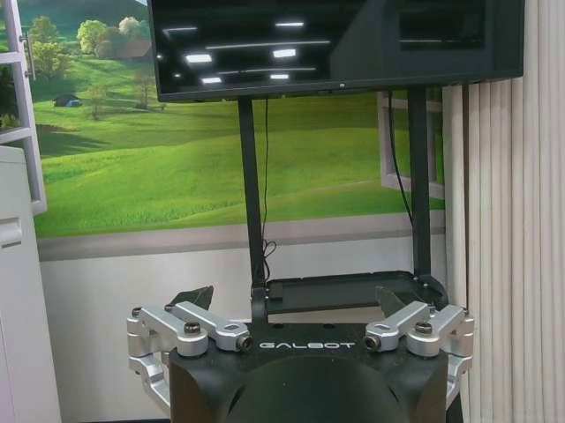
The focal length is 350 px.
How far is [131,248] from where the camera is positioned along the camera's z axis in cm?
122.8

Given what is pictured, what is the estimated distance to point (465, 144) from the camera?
3.402 feet

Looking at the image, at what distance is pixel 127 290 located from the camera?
124.6 centimetres

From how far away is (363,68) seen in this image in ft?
2.963

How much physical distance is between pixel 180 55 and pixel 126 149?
0.446m

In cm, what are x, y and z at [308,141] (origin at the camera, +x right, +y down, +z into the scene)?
(10.4, -24.6, 117.1)

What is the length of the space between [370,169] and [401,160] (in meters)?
0.108

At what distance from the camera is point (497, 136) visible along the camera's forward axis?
1.014 metres

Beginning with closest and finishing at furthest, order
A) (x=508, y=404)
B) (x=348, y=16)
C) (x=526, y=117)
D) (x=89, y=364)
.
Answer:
(x=348, y=16)
(x=526, y=117)
(x=508, y=404)
(x=89, y=364)

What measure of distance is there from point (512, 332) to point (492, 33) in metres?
0.883

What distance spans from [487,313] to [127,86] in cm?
138.3

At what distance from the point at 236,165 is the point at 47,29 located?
2.558 feet

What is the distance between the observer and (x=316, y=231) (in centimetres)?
120.4

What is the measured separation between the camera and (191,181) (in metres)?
1.196

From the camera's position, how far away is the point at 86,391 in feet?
4.239

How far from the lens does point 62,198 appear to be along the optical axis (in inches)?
47.82

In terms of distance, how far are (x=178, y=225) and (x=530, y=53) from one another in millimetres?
1209

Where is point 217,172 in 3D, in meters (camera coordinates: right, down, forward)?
(-0.206, -0.143, 1.191)

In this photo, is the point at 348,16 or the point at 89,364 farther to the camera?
the point at 89,364

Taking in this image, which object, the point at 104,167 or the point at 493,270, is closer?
the point at 493,270

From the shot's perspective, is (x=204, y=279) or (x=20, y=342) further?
(x=204, y=279)

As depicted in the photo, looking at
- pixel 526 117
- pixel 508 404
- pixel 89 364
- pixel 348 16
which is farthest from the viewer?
pixel 89 364

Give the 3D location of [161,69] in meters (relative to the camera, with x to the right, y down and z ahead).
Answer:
(-0.300, -0.373, 0.885)
